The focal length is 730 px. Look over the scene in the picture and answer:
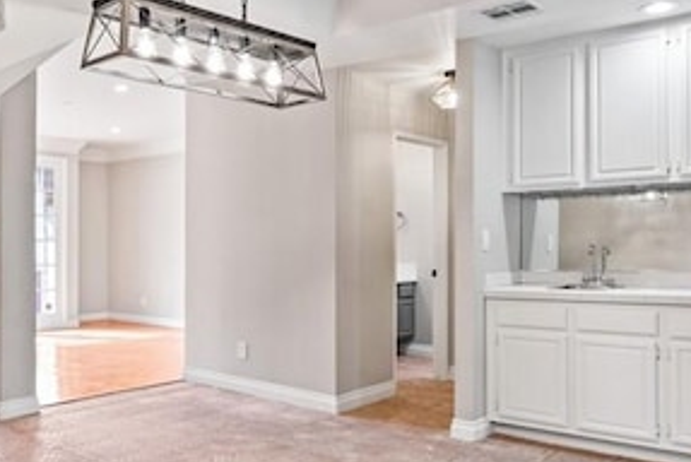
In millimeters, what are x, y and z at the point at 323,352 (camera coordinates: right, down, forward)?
(-179, 885, 5289)

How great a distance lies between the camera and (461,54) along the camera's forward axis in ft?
15.7

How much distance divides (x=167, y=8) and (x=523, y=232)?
3.25 meters

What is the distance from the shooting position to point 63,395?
5357mm

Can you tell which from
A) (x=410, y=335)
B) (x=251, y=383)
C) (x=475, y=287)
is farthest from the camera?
(x=410, y=335)

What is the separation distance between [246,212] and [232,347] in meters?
1.10

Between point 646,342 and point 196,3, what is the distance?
119 inches

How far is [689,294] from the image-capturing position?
4.17m

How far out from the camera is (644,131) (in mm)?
4553

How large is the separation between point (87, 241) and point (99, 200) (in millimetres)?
681

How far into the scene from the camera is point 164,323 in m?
10.2

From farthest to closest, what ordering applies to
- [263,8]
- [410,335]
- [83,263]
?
[83,263], [410,335], [263,8]

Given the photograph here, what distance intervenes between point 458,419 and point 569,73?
222 centimetres

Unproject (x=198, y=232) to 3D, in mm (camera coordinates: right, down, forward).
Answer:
(-1262, 11, 6061)

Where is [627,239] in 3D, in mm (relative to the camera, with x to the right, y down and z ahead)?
(1759, 66, 5076)

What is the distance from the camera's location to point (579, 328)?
4.47 metres

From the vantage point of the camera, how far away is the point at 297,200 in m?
5.48

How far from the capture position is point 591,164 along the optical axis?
469cm

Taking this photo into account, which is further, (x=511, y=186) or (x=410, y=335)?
(x=410, y=335)

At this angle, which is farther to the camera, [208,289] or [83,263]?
[83,263]

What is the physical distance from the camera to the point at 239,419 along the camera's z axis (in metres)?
4.87

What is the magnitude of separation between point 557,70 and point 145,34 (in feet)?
9.69
